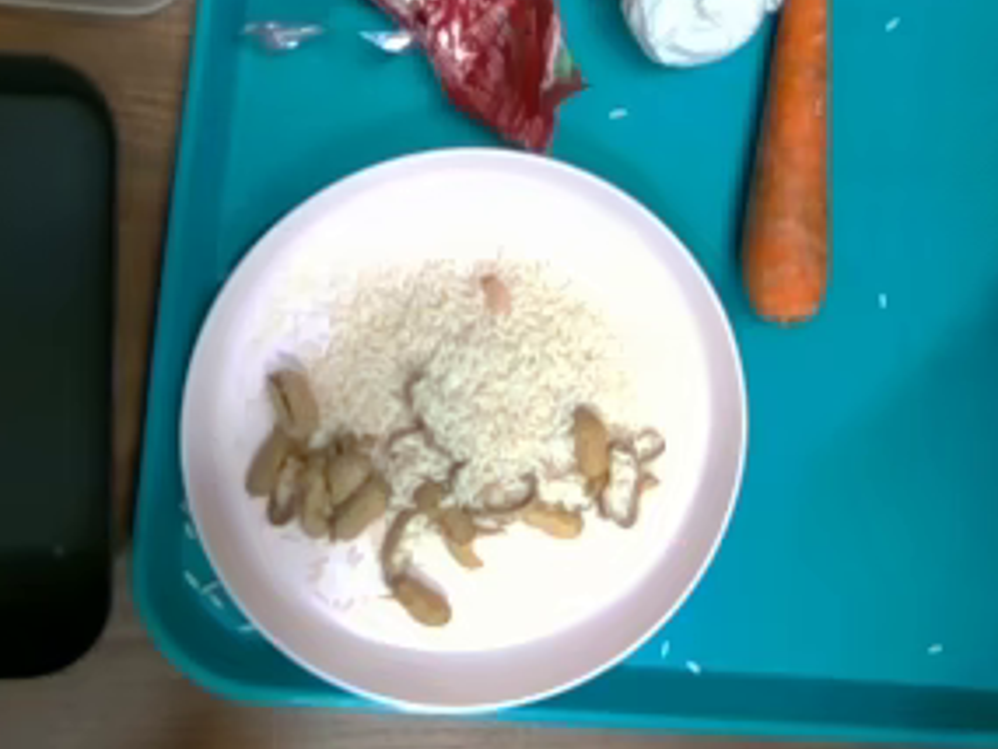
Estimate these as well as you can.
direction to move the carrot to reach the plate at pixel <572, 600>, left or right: left
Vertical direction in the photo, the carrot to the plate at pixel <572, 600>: down.
